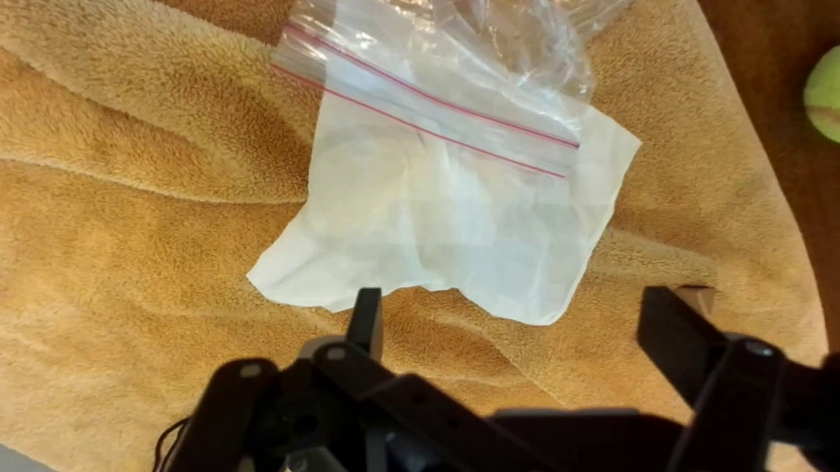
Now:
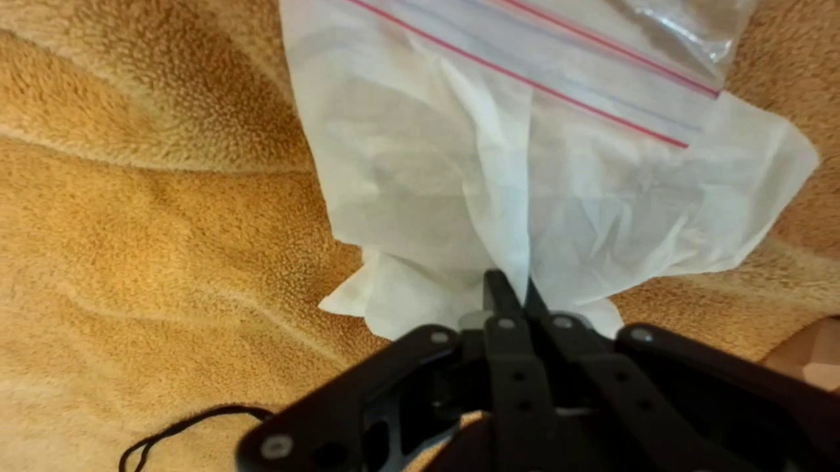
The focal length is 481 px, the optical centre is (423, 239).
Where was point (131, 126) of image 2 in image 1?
[215, 176]
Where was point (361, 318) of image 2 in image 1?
hidden
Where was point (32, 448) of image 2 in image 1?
[81, 437]
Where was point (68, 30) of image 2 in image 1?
[191, 122]
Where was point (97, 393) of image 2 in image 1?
[146, 382]
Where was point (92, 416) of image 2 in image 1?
[138, 403]
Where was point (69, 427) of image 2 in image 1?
[117, 414]
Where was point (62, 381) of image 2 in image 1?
[118, 373]
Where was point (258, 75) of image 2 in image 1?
[298, 141]
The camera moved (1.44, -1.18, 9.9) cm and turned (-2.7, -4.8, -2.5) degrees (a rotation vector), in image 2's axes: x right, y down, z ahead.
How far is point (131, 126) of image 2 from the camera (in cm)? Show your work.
Match in image 1: (215, 176)
Lens distortion: small
Without the rotation = (215, 176) rotated by (2.7, 4.8, 2.5) degrees = (263, 147)
Parallax in x = 263 − 131 = 132 px
Pixels from centre = 263 − 423 = -160 px
Depth = (focal length × move right − pixels from centre × move ahead) / parallax = (481 × 1.44 − (-160) × 9.9) / 132 = (692.64 − (-1584)) / 132 = 2276.64 / 132 = 17.2 cm
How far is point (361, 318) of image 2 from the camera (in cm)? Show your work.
Match in image 1: hidden, so can't triangulate
Depth by eye ≈ 24.8 cm
